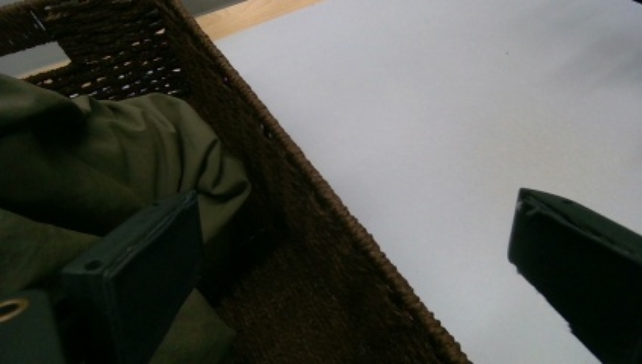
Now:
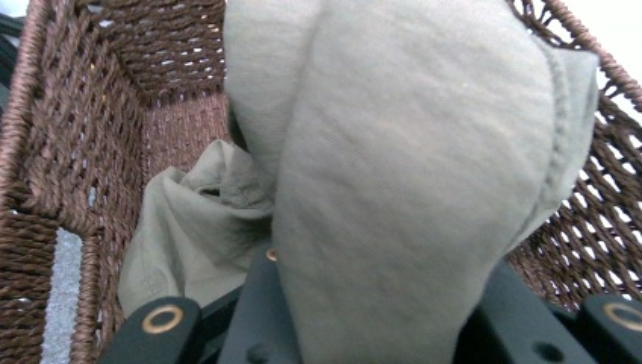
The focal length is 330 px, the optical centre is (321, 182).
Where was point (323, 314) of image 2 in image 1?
out of view
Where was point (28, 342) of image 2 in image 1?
out of view
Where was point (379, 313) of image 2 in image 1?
out of view
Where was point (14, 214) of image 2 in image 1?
out of view
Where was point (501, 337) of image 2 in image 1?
out of view
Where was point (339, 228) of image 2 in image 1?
out of view
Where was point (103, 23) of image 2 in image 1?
out of view
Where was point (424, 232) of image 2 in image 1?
out of view
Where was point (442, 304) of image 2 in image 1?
out of view
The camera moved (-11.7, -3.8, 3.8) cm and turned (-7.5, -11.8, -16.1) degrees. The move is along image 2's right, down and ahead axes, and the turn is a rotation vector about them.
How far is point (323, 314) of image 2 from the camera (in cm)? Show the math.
In image 1: out of view, so can't triangulate
Depth by eye: about 6.2 cm
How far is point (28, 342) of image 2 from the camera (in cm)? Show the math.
In image 1: out of view, so can't triangulate
Depth by eye: about 11.7 cm
